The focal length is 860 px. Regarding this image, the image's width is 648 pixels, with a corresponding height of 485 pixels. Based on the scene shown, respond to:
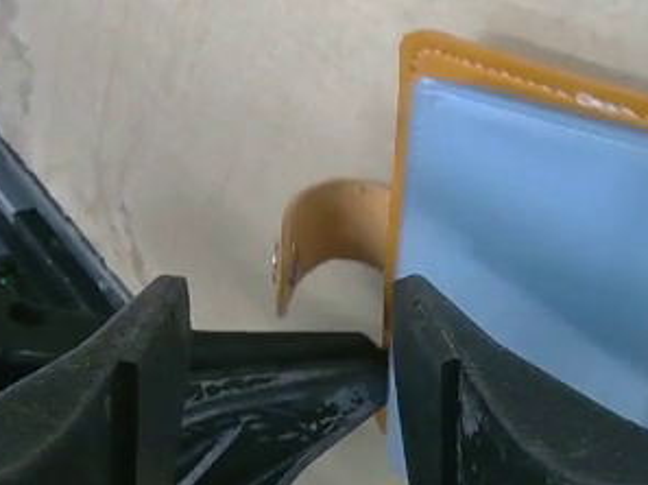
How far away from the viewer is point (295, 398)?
187mm

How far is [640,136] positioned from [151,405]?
0.084 metres

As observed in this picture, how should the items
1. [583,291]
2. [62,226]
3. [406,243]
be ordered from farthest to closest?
[62,226] > [406,243] > [583,291]

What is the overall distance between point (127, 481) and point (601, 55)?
110 millimetres

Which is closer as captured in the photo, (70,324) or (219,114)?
(70,324)

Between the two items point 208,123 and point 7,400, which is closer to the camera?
point 7,400

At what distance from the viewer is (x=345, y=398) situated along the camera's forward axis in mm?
194

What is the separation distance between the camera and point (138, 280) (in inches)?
13.70

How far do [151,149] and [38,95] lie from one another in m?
0.114

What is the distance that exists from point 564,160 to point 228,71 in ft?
0.447

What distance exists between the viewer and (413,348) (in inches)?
4.66

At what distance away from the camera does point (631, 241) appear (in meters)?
0.139

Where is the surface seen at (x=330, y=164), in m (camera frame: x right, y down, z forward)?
(0.001, -0.020, 0.224)

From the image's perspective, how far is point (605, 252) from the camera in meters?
0.142

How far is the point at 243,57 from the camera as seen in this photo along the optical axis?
9.62 inches

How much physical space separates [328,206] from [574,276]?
2.62 inches

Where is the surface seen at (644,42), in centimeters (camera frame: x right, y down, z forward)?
(5.4, -3.4, 14.6)

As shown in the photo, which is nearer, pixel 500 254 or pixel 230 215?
pixel 500 254

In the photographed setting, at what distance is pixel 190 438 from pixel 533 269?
79 mm

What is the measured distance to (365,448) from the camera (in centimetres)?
24.7

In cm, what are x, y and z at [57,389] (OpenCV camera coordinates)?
(-2.9, 1.6, 9.2)

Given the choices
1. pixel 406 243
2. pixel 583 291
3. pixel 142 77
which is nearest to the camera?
pixel 583 291

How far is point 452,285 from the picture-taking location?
0.167 m
